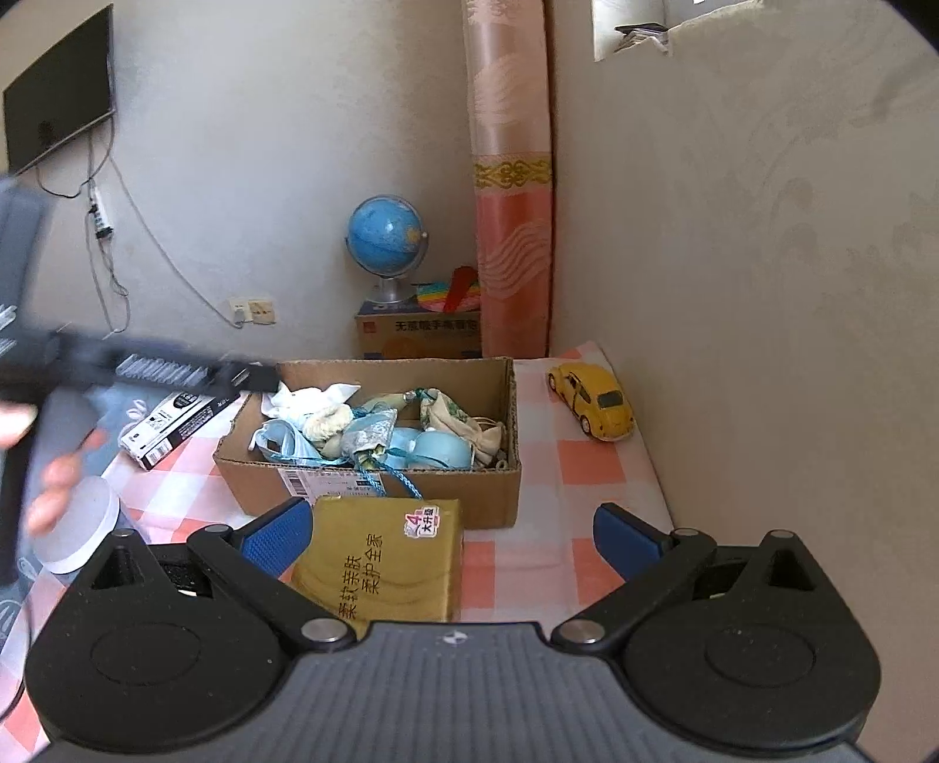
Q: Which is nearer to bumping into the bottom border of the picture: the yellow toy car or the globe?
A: the yellow toy car
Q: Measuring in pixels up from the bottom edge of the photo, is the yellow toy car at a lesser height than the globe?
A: yes
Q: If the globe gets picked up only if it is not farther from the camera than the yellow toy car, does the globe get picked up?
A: no
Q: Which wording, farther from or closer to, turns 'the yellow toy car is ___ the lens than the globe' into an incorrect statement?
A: farther from
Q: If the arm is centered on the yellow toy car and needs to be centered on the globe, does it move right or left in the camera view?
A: left
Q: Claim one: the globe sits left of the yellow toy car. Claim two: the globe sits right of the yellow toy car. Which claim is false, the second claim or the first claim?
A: the second claim
